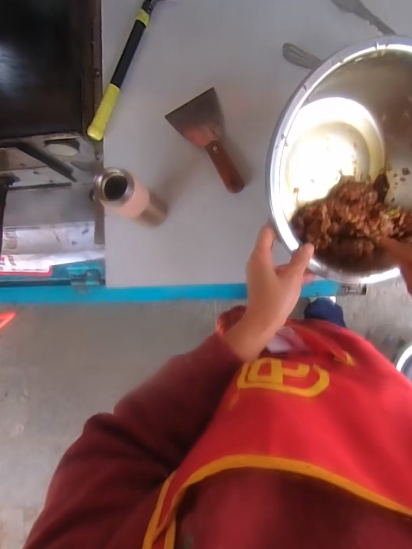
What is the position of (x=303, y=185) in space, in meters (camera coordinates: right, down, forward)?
(0.144, -0.132, 0.488)

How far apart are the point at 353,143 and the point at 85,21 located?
49.8 centimetres

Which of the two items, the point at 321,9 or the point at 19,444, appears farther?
the point at 19,444

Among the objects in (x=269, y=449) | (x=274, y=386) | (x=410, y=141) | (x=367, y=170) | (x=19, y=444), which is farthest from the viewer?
(x=19, y=444)

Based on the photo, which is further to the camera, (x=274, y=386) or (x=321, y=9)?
(x=321, y=9)

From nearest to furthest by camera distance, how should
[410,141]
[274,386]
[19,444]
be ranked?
[274,386] → [410,141] → [19,444]

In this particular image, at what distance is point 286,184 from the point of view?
480 millimetres

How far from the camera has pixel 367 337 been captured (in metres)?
1.232

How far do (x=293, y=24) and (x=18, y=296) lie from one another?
925mm

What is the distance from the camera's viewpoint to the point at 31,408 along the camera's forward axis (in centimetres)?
146.4

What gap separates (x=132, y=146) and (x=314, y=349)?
0.436 m

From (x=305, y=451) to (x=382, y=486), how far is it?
0.044 metres

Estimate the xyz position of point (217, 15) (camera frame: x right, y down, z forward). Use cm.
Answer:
(1.9, -44.2, 56.0)

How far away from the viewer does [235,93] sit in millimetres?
553

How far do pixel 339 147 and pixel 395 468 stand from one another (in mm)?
414

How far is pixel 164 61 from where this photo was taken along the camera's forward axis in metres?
0.568

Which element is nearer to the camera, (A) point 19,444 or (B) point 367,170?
(B) point 367,170

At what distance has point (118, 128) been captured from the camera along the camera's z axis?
567mm

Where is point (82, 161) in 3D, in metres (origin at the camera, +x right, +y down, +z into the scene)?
(-0.261, -0.241, 0.706)

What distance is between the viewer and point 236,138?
1.790 feet

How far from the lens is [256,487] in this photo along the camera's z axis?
0.617ft

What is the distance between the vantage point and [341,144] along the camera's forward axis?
47.3 centimetres

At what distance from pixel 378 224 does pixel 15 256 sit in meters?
0.850
